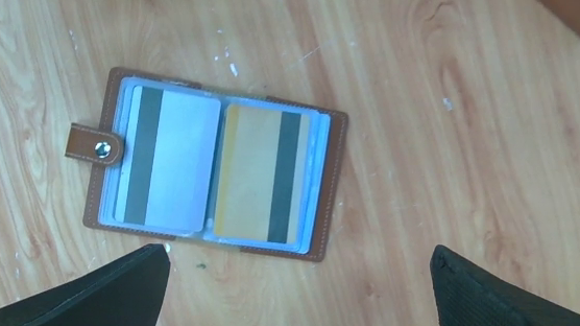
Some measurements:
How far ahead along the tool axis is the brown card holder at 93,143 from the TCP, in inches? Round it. For the fingertips to be even with the brown card holder at 93,143, the arm must advance 5 inches.
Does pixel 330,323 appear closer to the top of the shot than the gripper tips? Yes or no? No.
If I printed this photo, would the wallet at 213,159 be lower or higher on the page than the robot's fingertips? In the photo, the wallet at 213,159 appears higher than the robot's fingertips.
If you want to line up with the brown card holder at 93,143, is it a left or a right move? The brown card holder at 93,143 is positioned to the gripper's left.
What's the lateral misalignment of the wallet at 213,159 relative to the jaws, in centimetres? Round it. In the left-right direction, the wallet at 213,159 is displaced from the claw by 6 centimetres left.
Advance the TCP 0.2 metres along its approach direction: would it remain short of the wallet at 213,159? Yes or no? No.
